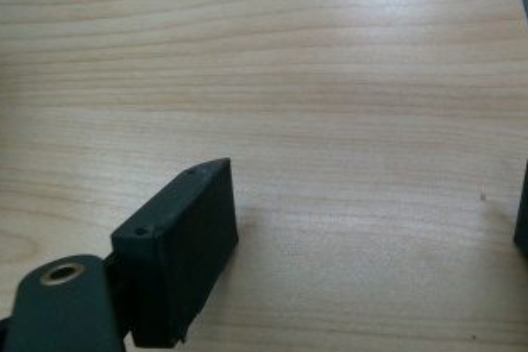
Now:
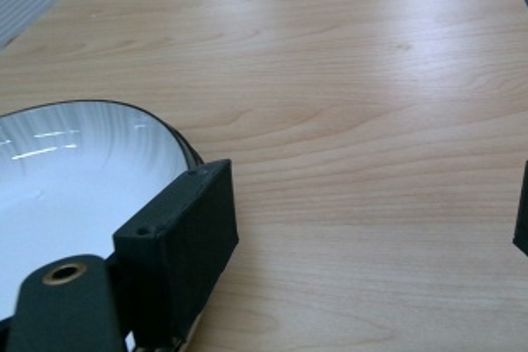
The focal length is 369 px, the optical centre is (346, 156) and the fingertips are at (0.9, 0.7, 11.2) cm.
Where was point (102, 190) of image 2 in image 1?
out of view
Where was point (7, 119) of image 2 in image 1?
out of view
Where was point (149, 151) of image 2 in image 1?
out of view
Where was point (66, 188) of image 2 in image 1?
out of view
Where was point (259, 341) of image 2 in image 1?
[0, 274]
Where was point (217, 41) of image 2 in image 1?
out of view
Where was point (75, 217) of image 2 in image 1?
out of view
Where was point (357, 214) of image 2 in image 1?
[195, 96]
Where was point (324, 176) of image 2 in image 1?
[158, 45]
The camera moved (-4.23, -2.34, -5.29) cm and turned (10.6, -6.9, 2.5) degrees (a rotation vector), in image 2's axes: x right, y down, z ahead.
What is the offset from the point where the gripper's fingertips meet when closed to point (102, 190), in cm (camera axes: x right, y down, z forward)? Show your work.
Match in image 1: out of view, so can't triangulate
Estimated depth ≈ 18.8 cm
Right of the camera = (x - centre x) × depth / focal length = (102 - 346) × 18.8 / 369 = -12.4 cm
Down from the camera = (y - centre y) × depth / focal length = (190 - 156) × 18.8 / 369 = 1.7 cm
Offset = (right, down, depth) - fingertips = (-12.4, 1.7, 18.8) - (0.9, 0.7, 11.2) = (-13.3, 1.0, 7.6) cm
Would the fingertips close on that exact spot? no
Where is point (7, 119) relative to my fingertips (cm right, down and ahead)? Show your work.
Match in image 1: out of view, so can't triangulate
Estimated depth ≈ 19.1 cm
Right of the camera ≈ -17.7 cm
Down from the camera ≈ -2.0 cm
Offset = (right, down, depth) - fingertips = (-17.7, -2.0, 19.1) - (0.9, 0.7, 11.2) = (-18.6, -2.7, 7.9) cm
Would the fingertips close on that exact spot? no
